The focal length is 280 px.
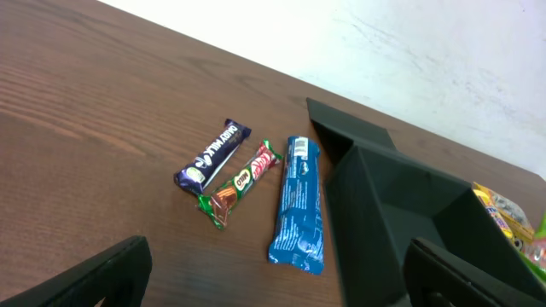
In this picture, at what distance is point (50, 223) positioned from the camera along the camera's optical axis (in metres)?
0.215

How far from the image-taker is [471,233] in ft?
1.230

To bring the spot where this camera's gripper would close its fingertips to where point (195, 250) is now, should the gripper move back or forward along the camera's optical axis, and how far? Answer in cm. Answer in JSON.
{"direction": "forward", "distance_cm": 15.2}

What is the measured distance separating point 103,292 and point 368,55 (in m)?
0.658

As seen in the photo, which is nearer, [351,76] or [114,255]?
[114,255]

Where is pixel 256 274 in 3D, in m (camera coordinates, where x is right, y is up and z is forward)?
(-0.017, -0.111, 0.255)

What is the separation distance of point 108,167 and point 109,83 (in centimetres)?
14.8

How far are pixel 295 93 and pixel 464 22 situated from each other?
15.61 inches

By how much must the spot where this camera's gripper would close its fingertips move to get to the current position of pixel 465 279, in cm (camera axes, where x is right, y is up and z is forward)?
(4.7, 0.4, -2.9)

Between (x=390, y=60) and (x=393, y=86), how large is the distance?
0.069 m

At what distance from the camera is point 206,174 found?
0.940ft

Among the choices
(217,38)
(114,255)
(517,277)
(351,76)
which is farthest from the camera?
(351,76)

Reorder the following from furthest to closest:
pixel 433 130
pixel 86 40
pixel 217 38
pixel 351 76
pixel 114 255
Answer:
pixel 433 130, pixel 351 76, pixel 217 38, pixel 86 40, pixel 114 255

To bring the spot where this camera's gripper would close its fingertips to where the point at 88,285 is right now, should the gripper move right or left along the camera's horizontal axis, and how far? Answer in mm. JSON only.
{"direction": "left", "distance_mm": 44}

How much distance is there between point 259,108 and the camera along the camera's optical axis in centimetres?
46.7

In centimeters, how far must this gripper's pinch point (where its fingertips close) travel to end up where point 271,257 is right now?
18.5

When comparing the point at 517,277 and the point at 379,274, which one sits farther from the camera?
the point at 517,277

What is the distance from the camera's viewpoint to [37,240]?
0.203 m

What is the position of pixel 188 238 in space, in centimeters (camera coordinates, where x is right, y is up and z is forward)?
(-7.9, -7.7, 25.3)

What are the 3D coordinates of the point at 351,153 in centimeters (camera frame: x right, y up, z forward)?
(9.7, 0.1, 34.9)

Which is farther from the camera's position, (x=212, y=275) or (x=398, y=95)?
(x=398, y=95)

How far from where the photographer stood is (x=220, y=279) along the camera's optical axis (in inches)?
9.37

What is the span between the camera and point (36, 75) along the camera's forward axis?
31.7cm

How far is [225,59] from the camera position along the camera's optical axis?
553mm

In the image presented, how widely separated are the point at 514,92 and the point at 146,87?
86.0cm

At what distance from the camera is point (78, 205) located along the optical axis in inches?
9.16

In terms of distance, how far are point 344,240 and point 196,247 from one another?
15.8 cm
